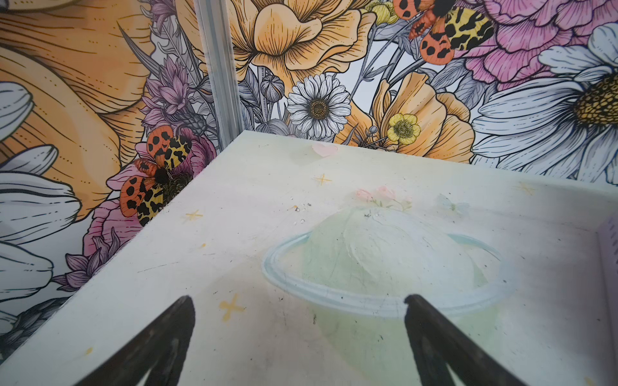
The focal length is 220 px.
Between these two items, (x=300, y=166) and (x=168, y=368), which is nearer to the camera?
(x=168, y=368)

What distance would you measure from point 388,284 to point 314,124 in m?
0.326

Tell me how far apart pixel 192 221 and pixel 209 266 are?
0.074m

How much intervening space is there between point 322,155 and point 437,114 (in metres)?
0.215

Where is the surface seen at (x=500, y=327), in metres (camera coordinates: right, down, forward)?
(0.181, 0.120, 0.197)

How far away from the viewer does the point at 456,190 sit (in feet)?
1.128

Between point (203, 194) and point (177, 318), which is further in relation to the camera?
point (203, 194)

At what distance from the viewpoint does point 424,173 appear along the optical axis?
0.377 meters

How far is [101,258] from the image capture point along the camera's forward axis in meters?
0.273

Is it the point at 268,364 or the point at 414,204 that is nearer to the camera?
the point at 268,364

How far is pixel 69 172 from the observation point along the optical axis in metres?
0.227

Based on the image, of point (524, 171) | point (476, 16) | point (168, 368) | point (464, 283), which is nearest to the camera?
point (168, 368)

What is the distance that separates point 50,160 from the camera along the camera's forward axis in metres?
0.211

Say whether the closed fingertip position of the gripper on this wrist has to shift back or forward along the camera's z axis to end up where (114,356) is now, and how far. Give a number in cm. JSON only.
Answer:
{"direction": "back", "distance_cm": 3.0}

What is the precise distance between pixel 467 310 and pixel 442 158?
11.78 inches

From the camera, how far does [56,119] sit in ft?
0.690

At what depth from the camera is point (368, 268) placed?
0.238 m

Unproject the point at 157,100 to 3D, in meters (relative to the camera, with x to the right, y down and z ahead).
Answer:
(-0.208, -0.116, 0.315)

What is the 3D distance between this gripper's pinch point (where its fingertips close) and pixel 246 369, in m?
0.120

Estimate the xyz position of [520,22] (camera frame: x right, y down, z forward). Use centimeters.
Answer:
(30.2, -21.0, 29.8)

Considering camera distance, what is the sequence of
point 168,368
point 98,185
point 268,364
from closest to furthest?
point 168,368
point 268,364
point 98,185

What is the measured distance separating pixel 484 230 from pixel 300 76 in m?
0.370

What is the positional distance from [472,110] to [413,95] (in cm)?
9.9

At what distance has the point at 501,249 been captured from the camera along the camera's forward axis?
26.1 cm

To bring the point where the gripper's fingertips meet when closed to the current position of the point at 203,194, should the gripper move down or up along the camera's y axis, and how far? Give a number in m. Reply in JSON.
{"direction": "up", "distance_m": 0.039}

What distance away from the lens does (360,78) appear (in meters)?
0.388

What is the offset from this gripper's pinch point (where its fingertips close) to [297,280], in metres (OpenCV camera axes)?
(-0.003, 0.040, 0.131)
